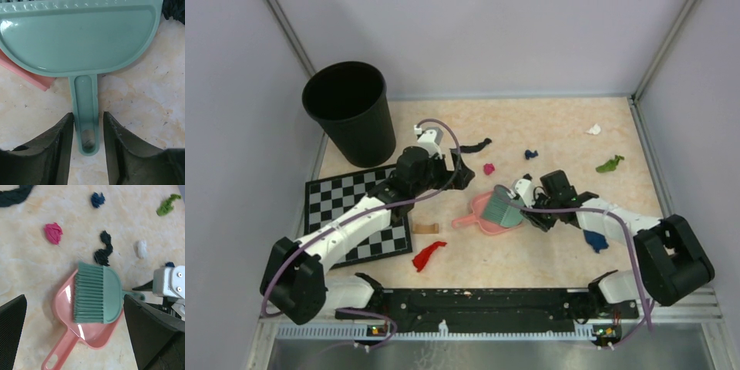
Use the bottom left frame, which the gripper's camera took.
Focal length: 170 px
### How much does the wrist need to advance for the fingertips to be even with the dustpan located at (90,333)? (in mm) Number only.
48

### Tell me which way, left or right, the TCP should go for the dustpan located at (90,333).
right

